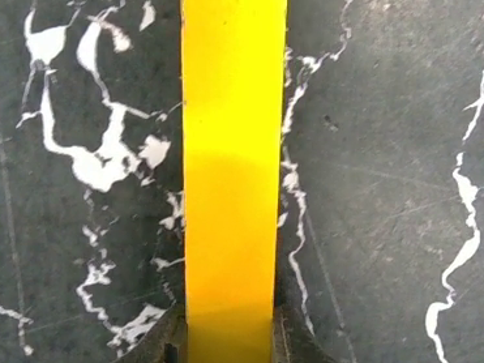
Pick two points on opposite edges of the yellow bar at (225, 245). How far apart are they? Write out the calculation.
Actual size ~ 1.9 cm
Edge pixels: (185, 245), (274, 245)
Size in the image = 274 - 185 = 89 px
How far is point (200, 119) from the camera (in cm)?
11.4
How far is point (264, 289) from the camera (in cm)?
12.5
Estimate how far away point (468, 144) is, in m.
0.136
